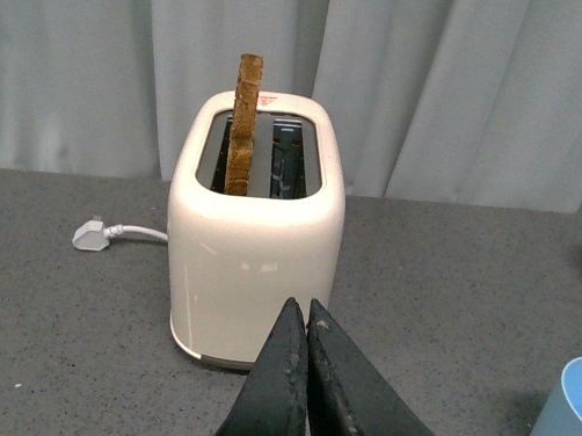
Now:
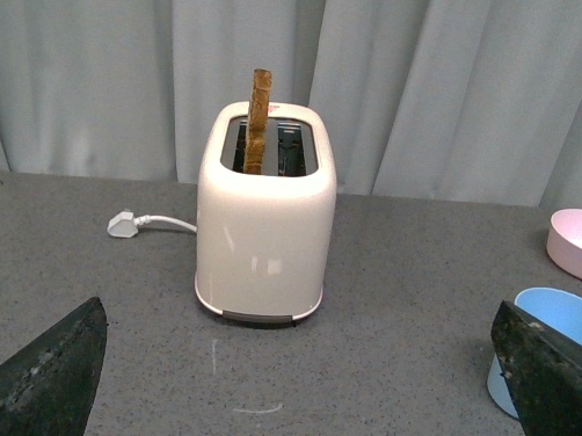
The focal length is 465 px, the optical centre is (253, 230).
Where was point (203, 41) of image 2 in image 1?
[187, 15]
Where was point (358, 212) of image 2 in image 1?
[368, 219]
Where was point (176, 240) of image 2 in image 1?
[154, 254]
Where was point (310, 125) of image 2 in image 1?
[313, 123]
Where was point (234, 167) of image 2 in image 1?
[214, 183]
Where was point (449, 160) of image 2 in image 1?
[475, 160]
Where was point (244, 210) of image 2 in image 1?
[224, 240]
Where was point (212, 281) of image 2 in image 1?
[189, 320]
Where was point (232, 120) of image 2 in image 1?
[217, 116]
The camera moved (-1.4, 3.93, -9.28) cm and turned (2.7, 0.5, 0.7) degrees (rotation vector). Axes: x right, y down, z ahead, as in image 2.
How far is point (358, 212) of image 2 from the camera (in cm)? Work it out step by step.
Match in image 1: (368, 219)
Lens distortion: small
Without the rotation = (368, 219) rotated by (-2.7, -0.5, -0.7) degrees = (364, 240)
Disparity in y = 240 - 212 = 28 px
Pixels from centre = 240 - 230 = 10 px
Depth = (focal length * move down - pixels from centre * move ahead) / disparity = (465 * 3.93 - 10 * (-9.28)) / 28 = (1827.45 - (-92.8)) / 28 = 1920.25 / 28 = 68.6 cm
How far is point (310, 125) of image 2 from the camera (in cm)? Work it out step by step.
Match in image 1: (313, 123)
Lens distortion: small
Without the rotation = (313, 123) rotated by (-2.7, -0.5, -0.7) degrees = (307, 145)
Disparity in y = 145 - 125 = 20 px
Pixels from centre = 145 - 230 = -85 px
Depth = (focal length * move down - pixels from centre * move ahead) / disparity = (465 * 3.93 - (-85) * (-9.28)) / 20 = (1827.45 - 788.8) / 20 = 1038.65 / 20 = 51.9 cm
